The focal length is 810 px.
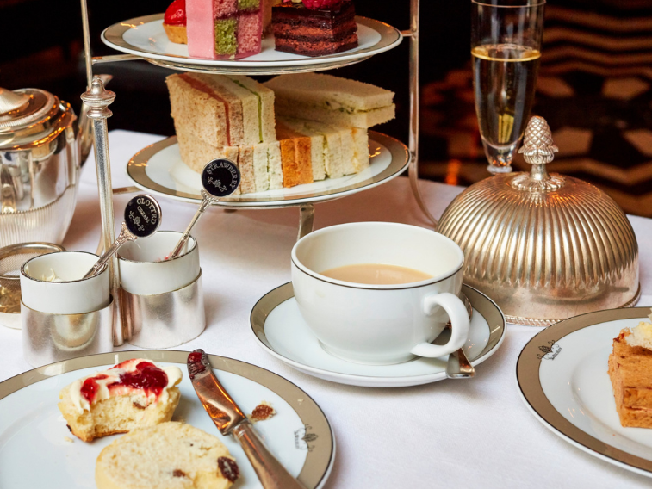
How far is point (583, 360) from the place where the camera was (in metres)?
0.67

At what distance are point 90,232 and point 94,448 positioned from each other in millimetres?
466

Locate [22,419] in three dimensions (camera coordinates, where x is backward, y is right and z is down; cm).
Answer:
(-59, -22, 13)

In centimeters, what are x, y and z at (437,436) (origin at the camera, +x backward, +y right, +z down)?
(-61, 8, 14)

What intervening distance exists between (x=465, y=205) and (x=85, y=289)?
369 millimetres

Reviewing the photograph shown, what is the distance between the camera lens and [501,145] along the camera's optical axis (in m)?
0.90

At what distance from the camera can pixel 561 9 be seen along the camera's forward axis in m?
5.18

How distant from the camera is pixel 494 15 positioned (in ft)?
2.76

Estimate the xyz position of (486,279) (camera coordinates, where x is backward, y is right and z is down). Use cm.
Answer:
(-76, 15, 3)

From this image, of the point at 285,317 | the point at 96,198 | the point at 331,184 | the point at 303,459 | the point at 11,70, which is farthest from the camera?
the point at 11,70

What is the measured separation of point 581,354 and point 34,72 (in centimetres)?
347

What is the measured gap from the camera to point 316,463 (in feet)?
1.75

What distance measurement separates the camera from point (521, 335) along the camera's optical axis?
75 cm

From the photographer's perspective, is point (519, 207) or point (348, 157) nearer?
point (519, 207)

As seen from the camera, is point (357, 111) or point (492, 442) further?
point (357, 111)

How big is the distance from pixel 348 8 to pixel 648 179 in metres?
2.19

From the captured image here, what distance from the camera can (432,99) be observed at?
366 cm

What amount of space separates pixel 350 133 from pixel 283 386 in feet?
1.18

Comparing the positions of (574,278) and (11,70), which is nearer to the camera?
(574,278)

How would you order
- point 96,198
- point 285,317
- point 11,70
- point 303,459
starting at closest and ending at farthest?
point 303,459 < point 285,317 < point 96,198 < point 11,70

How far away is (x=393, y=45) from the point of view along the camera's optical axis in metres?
0.83

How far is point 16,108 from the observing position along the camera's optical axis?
84 cm

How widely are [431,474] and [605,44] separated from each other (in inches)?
172
